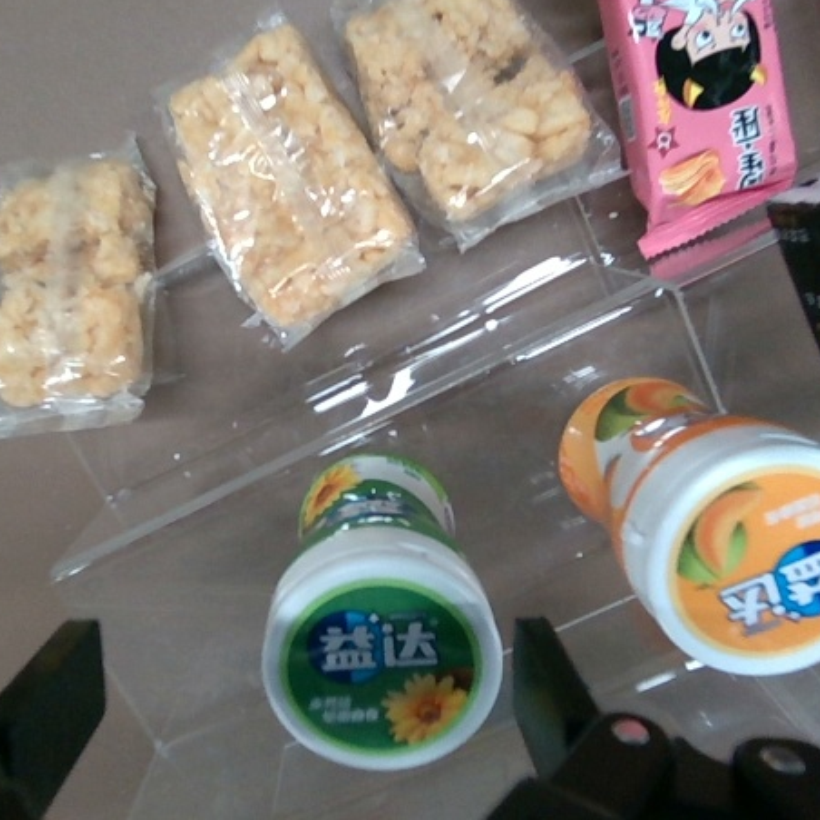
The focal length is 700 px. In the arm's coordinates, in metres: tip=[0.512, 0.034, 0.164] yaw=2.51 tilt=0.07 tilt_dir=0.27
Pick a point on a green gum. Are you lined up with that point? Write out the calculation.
Green gum: pixel (381, 635)
Where the gripper would land: (314, 625)
Gap right in the image ≈ 0.015 m
Gap up in the image ≈ -0.002 m
Image right, in the arm's axes = (cos(yaw), sin(yaw)) = (cos(2.51), sin(2.51)) = (-0.807, 0.590)
Image up, in the arm's axes = (-sin(yaw), cos(yaw)) = (-0.590, -0.807)
Move = gap right · image right + gap up · image up = 0.015 · (-0.807, 0.590) + (-0.002) · (-0.590, -0.807) = (-0.011, 0.010) m
New position = tip + move = (0.512, 0.034) + (-0.011, 0.010) = (0.501, 0.044) m
Distance to move = √((-0.011)² + 0.010²) = 0.015 m
Lined up (within 0.02 m)? 0.015 < 0.02, so yes
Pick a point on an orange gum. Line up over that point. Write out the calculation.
Orange gum: pixel (730, 521)
Where the gripper would land: (314, 625)
Gap right in the image ≈ 0.090 m
Gap up in the image ≈ 0.023 m
Image right, in the arm's axes = (cos(yaw), sin(yaw)) = (cos(2.51), sin(2.51)) = (-0.807, 0.590)
Image up, in the arm's axes = (-sin(yaw), cos(yaw)) = (-0.590, -0.807)
Move = gap right · image right + gap up · image up = 0.090 · (-0.807, 0.590) + 0.023 · (-0.590, -0.807) = (-0.086, 0.035) m
New position = tip + move = (0.512, 0.034) + (-0.086, 0.035) = (0.426, 0.069) m
Distance to move = √((-0.086)² + 0.035²) = 0.093 m
Lined up before the move (within 0.02 m)? 0.093 ≥ 0.02, so no
